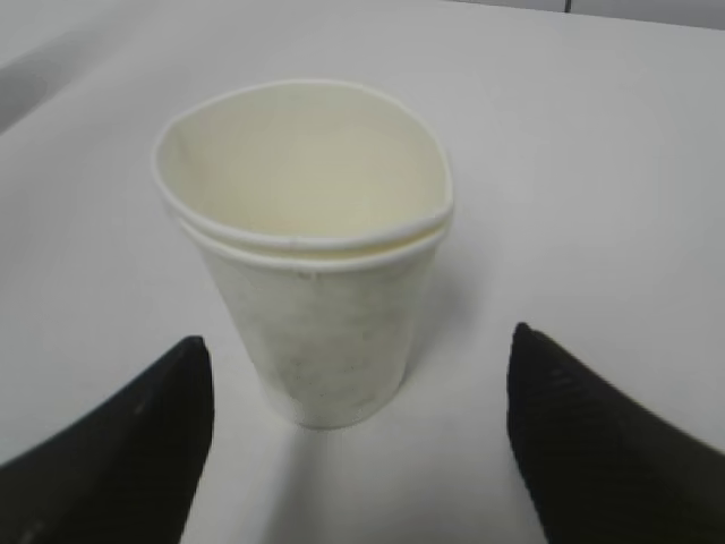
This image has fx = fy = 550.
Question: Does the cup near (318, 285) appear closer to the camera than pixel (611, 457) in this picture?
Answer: No.

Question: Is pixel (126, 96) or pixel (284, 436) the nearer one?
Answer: Pixel (284, 436).

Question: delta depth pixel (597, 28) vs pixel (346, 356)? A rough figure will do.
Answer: Roughly 220 millimeters.

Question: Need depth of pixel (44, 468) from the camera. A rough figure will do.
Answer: Roughly 72 millimeters.

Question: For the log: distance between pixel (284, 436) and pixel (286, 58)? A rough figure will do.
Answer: Roughly 264 millimeters.

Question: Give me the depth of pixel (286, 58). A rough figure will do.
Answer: Roughly 366 millimeters.

